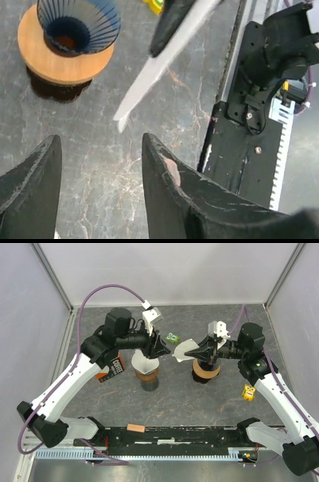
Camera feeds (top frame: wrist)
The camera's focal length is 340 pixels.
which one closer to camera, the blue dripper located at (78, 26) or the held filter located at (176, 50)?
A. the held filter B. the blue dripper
A
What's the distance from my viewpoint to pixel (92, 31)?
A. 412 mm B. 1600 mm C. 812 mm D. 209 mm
A
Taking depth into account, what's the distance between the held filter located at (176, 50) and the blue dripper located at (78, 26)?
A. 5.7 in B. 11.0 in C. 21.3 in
B
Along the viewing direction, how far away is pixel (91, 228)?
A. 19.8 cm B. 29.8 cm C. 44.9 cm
C
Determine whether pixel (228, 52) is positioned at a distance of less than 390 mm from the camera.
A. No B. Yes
A
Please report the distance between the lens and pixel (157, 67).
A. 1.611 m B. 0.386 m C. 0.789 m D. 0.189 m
D
